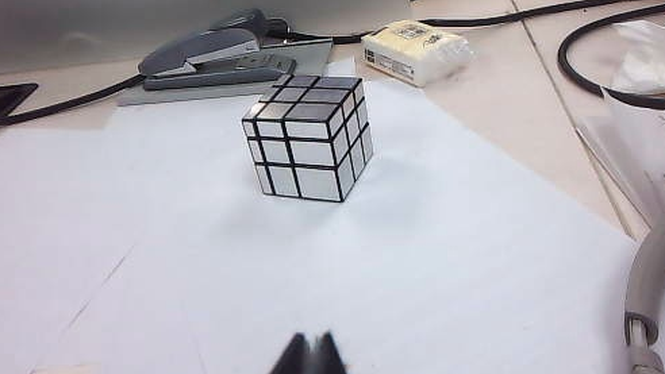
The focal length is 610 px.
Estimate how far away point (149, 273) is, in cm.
34.7
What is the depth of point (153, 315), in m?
0.32
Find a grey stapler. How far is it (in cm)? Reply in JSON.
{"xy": [220, 54], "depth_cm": 53.3}
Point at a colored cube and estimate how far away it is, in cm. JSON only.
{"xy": [304, 128], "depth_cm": 35.6}
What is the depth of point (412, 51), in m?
0.49
